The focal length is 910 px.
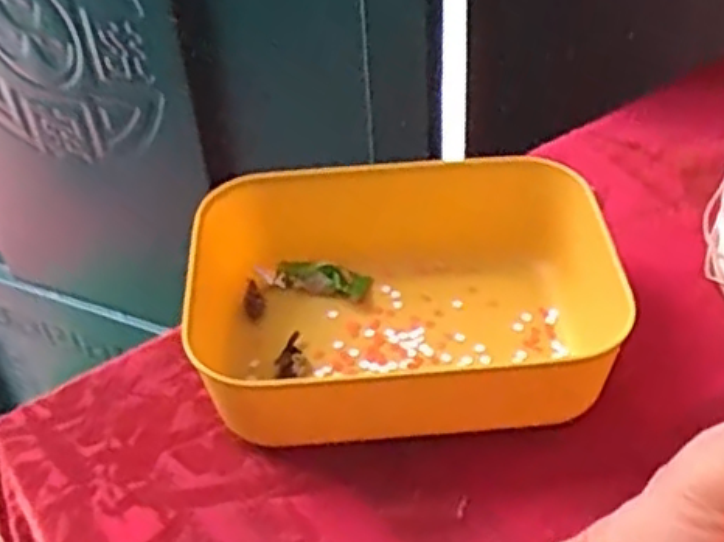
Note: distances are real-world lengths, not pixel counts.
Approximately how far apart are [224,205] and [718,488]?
0.289 metres

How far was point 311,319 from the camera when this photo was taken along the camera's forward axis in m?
0.466

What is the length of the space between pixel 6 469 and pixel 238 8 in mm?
402

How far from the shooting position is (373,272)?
49.1cm

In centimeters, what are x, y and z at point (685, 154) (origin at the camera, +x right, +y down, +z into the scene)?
(20.0, -7.2, 55.9)

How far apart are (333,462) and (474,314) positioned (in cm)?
11.7

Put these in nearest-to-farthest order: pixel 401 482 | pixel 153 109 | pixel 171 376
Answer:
pixel 401 482 < pixel 171 376 < pixel 153 109

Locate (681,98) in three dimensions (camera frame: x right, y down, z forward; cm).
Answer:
(21.2, -11.4, 60.2)

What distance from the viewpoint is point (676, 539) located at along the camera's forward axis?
0.817 feet

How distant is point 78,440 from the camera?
0.424m

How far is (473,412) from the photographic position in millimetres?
394

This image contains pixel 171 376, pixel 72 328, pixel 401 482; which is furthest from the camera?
pixel 72 328

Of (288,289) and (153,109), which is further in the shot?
(153,109)

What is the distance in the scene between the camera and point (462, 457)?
1.295 feet

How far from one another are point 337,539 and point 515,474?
81 mm

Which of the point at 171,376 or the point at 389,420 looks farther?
the point at 171,376

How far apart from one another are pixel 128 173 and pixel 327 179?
0.469 metres

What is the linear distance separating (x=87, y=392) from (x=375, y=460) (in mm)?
151

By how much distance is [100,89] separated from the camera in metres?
0.804

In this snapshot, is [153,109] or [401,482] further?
[153,109]

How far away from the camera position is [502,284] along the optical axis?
1.580 feet

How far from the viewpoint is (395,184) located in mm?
476

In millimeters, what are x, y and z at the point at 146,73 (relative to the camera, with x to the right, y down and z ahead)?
(-181, -166, 776)
